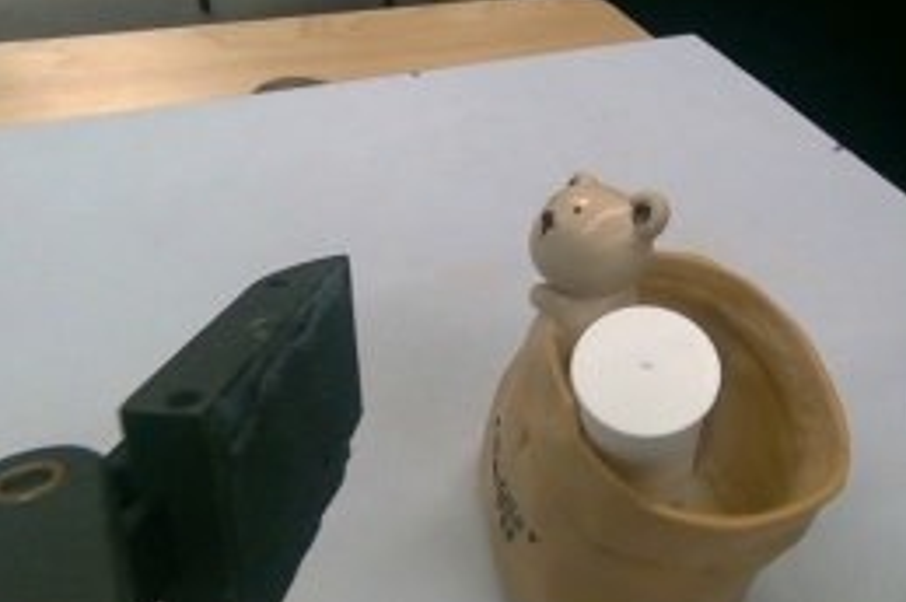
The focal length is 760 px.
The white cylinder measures 1 inch across.
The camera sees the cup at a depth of 6 inches.
